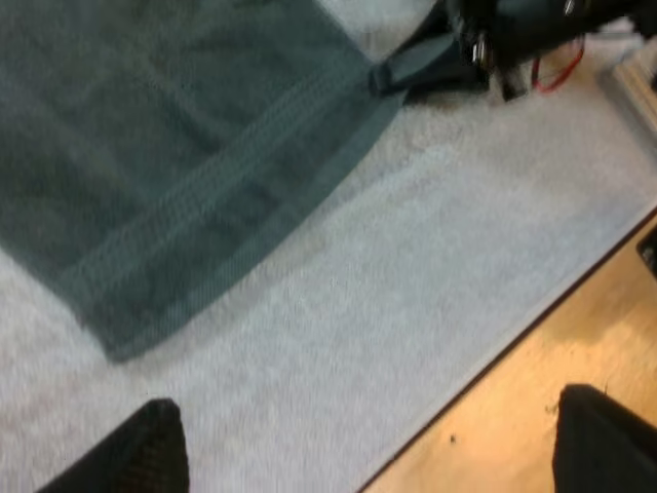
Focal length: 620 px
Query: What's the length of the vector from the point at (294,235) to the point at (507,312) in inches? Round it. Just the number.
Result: 7
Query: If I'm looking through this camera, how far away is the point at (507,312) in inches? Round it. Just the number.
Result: 18
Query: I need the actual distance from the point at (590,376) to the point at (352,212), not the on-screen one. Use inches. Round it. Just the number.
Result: 9
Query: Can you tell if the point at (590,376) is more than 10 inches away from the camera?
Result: Yes.
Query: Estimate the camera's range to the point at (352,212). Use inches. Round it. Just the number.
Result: 17
